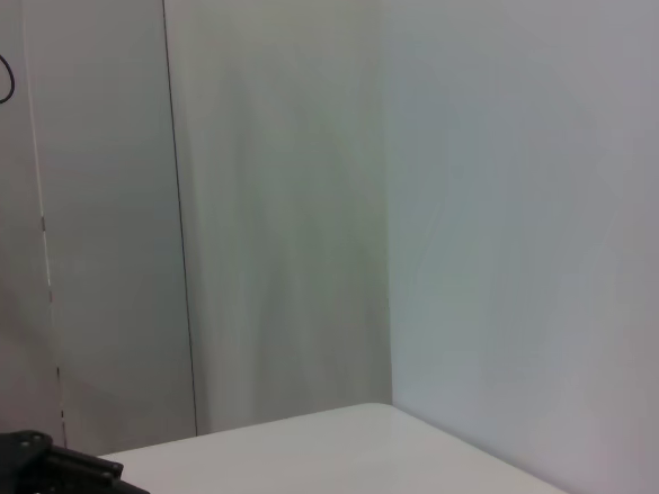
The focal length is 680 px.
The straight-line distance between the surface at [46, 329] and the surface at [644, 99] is 144.7 cm.
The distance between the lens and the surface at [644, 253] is 46.9 cm.
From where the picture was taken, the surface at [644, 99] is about 47.0 cm away.
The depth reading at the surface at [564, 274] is 53.3 cm.
